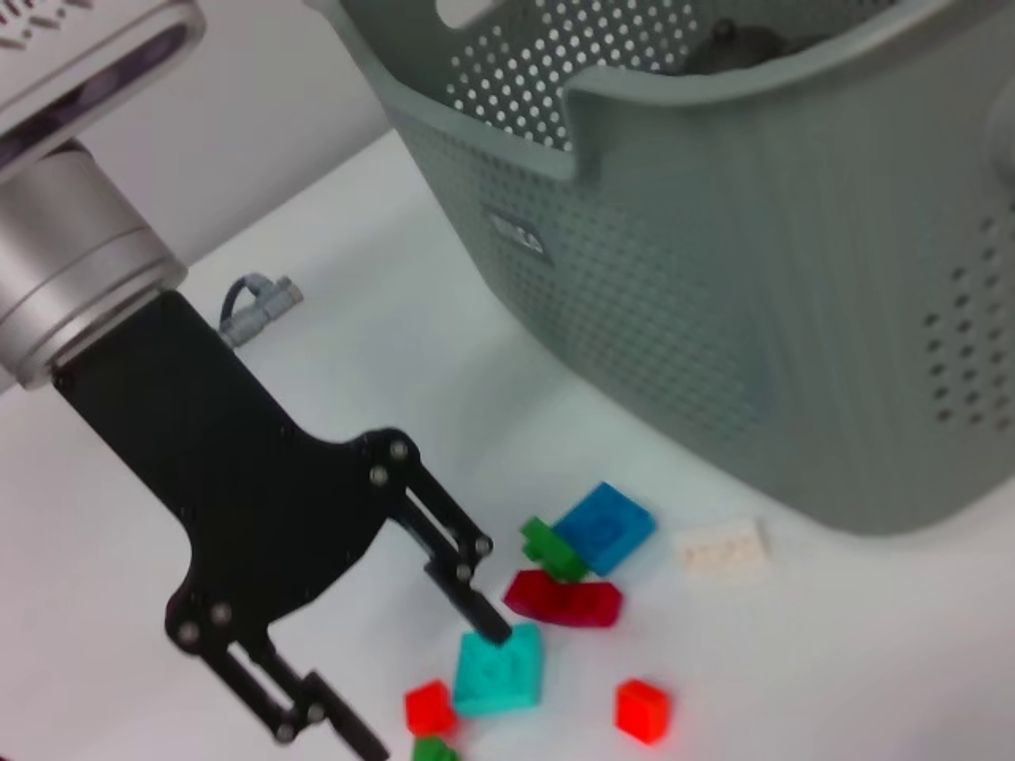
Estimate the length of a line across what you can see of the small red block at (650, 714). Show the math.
True size ~ 1.8 cm
Edge pixels: (618, 698), (669, 724)
Size in pixels = sqrt((669 - 618)**2 + (724 - 698)**2) = 57 px
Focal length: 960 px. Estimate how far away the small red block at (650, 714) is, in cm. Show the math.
Distance from the camera = focal length * true size / size in pixels = 960 * 1.8 / 57 = 30.3 cm
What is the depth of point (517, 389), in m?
0.49
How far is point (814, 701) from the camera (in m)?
0.31
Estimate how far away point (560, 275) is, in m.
0.38
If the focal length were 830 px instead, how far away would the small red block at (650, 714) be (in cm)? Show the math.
Distance from the camera = focal length * true size / size in pixels = 830 * 1.8 / 57 = 26.2 cm
